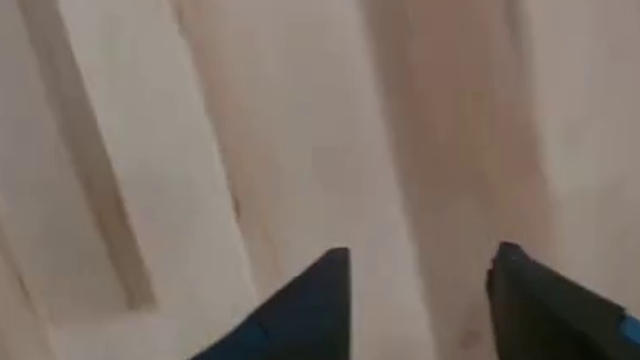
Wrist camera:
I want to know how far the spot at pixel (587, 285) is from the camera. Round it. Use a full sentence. In camera coordinates, the spot at pixel (587, 285) has a depth of 16 centimeters.
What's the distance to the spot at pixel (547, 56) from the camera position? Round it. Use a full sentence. Relative to the camera, the spot at pixel (547, 56) sits at a depth of 15 centimeters.
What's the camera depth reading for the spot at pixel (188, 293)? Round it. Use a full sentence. The estimated depth of the spot at pixel (188, 293) from the camera is 19 centimeters.
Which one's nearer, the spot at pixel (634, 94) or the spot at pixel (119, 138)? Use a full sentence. Weighing the spot at pixel (634, 94) against the spot at pixel (119, 138) for camera distance, the nearer is the spot at pixel (634, 94).
